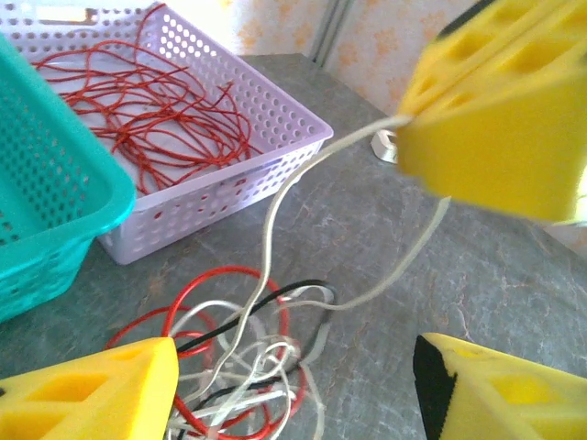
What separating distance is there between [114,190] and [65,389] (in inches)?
6.09

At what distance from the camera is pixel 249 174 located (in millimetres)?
314

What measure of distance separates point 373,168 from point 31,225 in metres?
0.427

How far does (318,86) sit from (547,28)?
25.42 inches

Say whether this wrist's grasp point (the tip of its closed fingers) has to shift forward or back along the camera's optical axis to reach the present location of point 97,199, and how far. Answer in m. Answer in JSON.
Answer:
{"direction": "forward", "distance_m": 0.128}

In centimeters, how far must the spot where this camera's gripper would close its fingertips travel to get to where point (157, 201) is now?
18.3

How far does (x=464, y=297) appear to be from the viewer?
0.408 m

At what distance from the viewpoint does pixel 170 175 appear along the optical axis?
378 mm

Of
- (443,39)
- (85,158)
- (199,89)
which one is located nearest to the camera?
(443,39)

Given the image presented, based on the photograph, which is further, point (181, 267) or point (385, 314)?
point (385, 314)

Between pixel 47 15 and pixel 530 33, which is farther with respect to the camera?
pixel 47 15

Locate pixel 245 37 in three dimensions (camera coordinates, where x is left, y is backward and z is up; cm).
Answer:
(7.9, -65.1, 33.4)

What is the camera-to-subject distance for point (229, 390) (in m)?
0.255

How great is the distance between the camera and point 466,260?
0.457 meters

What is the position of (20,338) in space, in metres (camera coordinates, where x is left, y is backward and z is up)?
(0.176, -0.234, -0.077)

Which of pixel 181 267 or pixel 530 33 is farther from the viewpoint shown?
pixel 181 267

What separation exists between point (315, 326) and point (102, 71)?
413 mm

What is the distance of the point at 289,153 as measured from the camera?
340 mm

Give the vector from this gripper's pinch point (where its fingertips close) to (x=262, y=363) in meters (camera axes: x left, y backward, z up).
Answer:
(0.021, -0.182, -0.075)

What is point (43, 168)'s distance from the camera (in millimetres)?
261

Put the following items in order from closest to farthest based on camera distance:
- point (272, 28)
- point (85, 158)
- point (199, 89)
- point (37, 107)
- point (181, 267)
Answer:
point (85, 158) < point (37, 107) < point (181, 267) < point (199, 89) < point (272, 28)

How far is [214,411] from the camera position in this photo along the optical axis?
0.793ft

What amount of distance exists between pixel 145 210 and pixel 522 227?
0.571m

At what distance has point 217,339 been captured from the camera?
0.279m

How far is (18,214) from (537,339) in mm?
527

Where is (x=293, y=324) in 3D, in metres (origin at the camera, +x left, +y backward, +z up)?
(-0.004, -0.310, -0.089)

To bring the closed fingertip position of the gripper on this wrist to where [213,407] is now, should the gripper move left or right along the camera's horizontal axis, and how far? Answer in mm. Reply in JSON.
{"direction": "left", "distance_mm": 53}
